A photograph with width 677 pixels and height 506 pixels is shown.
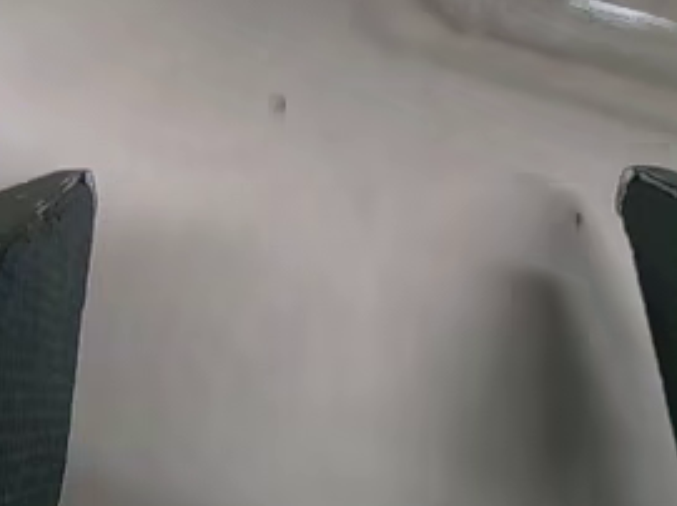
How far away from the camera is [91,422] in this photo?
0.09 meters

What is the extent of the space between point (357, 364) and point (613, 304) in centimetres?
2.9

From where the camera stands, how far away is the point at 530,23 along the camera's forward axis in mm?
122

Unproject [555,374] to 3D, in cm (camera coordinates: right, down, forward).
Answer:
(2.2, 1.2, 10.4)

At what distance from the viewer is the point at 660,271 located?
3.98 inches

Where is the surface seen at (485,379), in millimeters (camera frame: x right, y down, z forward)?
(15, 13, 103)

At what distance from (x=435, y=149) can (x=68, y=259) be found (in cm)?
4.4

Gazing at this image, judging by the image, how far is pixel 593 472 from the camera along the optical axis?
0.10 m

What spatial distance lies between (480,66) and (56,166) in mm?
52

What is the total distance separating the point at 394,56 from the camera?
11.9cm

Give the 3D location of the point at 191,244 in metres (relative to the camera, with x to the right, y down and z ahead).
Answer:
(-0.016, -0.001, 0.104)

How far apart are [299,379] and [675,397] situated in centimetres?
3.6

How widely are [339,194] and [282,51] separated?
2.0 centimetres

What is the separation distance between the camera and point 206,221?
0.11m

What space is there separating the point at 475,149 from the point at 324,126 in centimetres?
1.8

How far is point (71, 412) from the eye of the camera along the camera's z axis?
0.303 feet

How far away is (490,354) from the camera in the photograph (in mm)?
104

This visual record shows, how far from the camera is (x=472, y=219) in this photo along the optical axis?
4.38 inches
